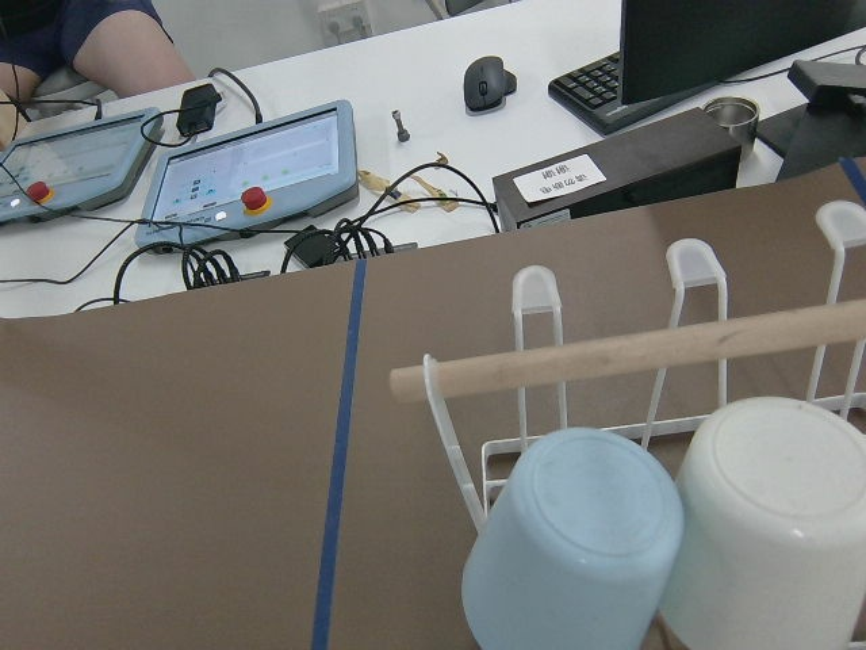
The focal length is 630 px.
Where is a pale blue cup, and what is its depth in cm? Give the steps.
Position in the image: (570, 562)
Edges: (489, 518), (664, 586)
Size in the image = sqrt((664 - 489)^2 + (586 - 518)^2) = 188 px
Real size ≈ 6.0 cm
Depth = focal length * real size / size in the image = 630 * 6.0 / 188 = 20.1 cm
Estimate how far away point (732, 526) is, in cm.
19.1
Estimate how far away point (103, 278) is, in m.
0.81
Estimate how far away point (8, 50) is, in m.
1.35
